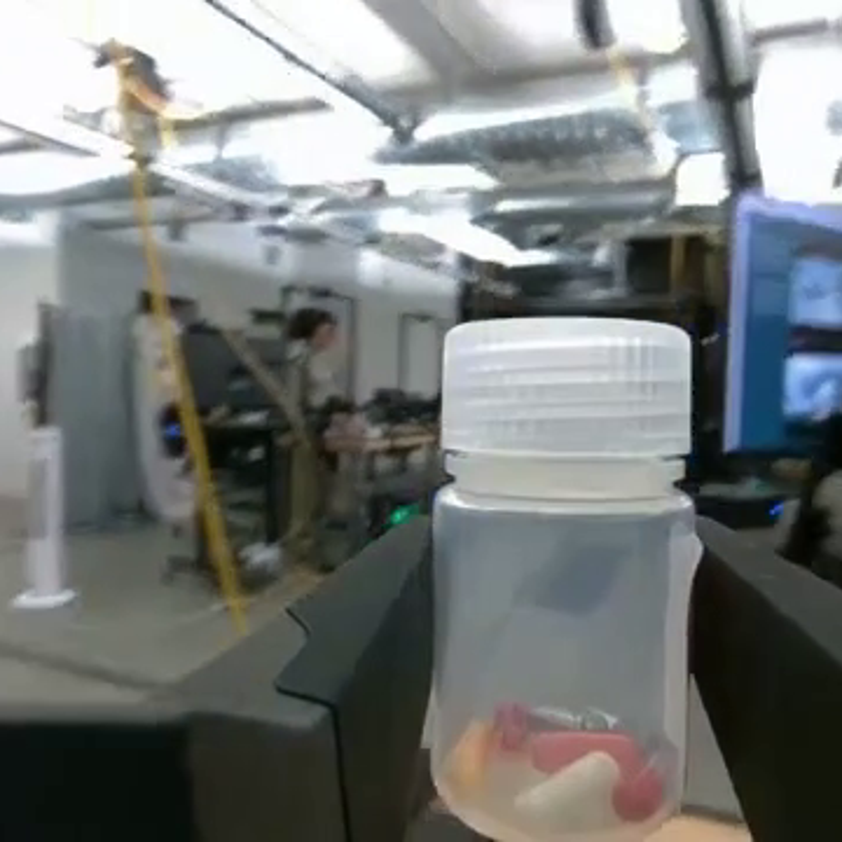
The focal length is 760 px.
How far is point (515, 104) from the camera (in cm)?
417.1
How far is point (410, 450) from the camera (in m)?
5.187
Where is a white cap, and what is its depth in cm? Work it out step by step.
Location: (564, 387)
Edge pixels: (443, 388), (691, 388)
Apparent size = 691 − 443 = 248 px
True size ≈ 3.2 cm
Depth = focal length × true size / apparent size = 760 × 3.2 / 248 = 9.8 cm
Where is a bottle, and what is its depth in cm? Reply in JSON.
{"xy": [564, 541], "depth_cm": 9.2}
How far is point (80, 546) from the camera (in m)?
4.728
